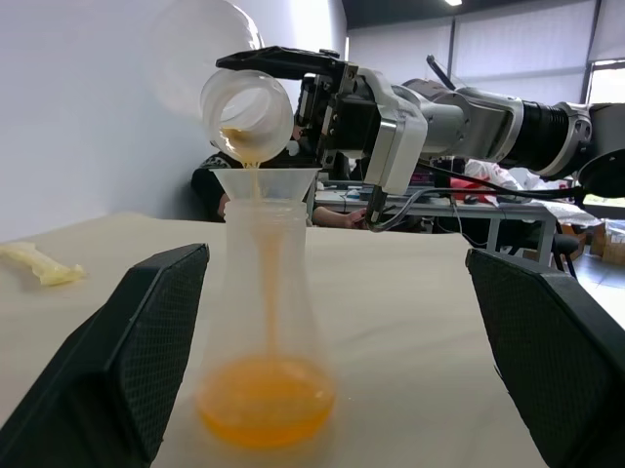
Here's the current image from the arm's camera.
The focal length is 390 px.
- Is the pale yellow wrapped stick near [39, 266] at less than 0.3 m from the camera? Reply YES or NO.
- NO
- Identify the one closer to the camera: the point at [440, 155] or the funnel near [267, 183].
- the funnel near [267, 183]
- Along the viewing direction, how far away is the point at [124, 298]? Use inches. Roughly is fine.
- about 3 in
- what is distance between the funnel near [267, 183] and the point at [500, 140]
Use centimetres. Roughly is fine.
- about 23 cm
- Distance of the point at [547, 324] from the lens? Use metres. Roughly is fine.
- about 0.07 m
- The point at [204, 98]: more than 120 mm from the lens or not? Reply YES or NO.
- YES
